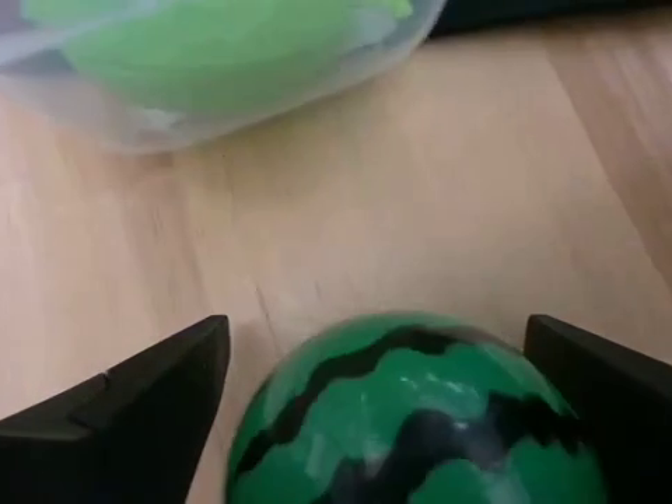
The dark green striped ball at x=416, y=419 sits 61 mm from the camera.
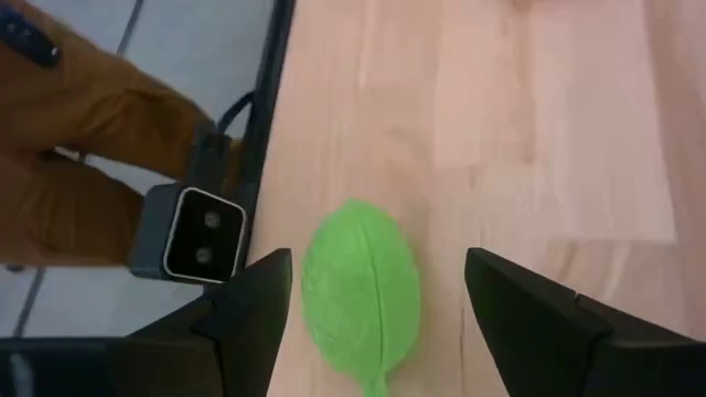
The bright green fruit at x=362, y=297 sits 128 mm from the camera.
